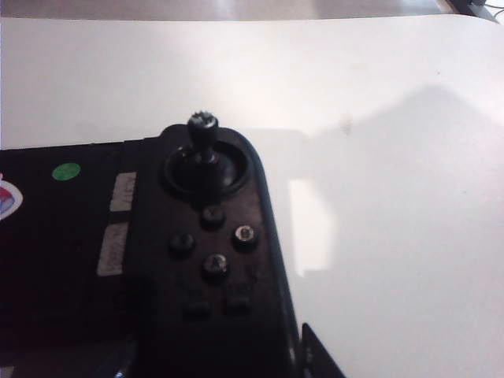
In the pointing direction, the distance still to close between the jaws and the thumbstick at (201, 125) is 3.8 cm.
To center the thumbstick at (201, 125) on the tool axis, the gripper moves 0.8 cm left and 4.2 cm up.
